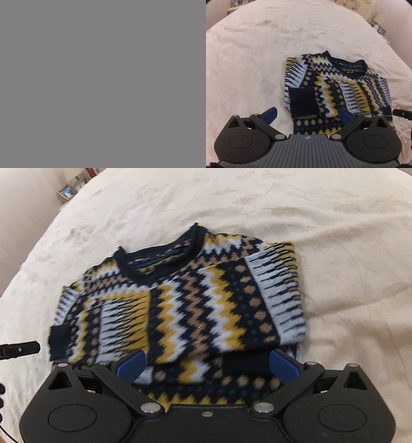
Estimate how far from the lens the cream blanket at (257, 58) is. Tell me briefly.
It's 25.3 cm away.
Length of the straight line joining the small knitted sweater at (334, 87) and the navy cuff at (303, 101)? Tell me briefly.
That's roughly 10.0 cm.
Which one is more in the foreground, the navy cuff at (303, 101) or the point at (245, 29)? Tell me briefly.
The nearer one is the navy cuff at (303, 101).
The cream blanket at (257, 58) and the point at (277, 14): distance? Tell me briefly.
About 38.1 cm apart.
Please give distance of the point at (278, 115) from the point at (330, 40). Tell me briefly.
roughly 37.6 cm
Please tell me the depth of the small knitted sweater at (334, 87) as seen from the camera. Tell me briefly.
26.6 cm from the camera.
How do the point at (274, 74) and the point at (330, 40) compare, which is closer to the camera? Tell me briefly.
The nearer one is the point at (274, 74).
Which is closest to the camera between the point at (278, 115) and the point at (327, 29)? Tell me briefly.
Looks like the point at (278, 115).
